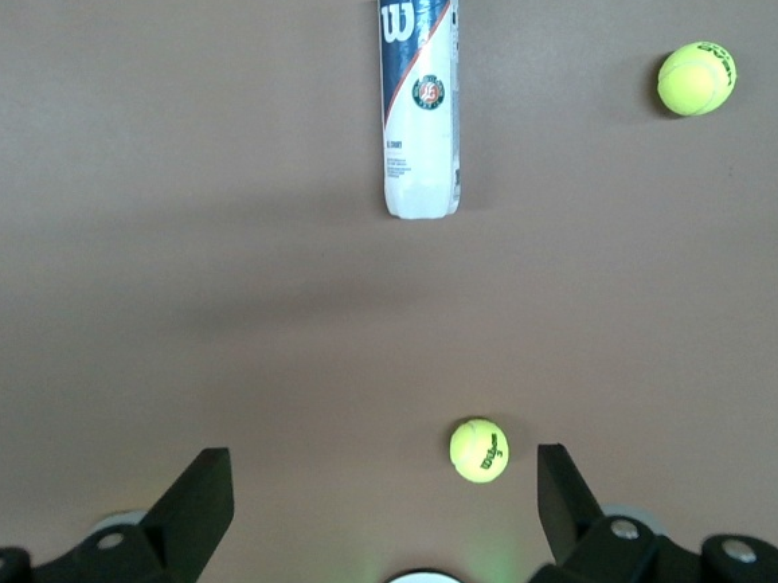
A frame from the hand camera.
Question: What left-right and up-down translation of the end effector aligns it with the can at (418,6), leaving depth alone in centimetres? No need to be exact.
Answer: It needs 1 cm to the right and 25 cm up.

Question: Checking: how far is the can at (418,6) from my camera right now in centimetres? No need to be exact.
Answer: 44 cm or so.

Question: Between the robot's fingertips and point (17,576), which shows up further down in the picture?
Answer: In the picture, point (17,576) appears further down.

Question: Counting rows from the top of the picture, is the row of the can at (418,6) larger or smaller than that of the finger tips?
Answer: The row number is smaller for the can at (418,6).

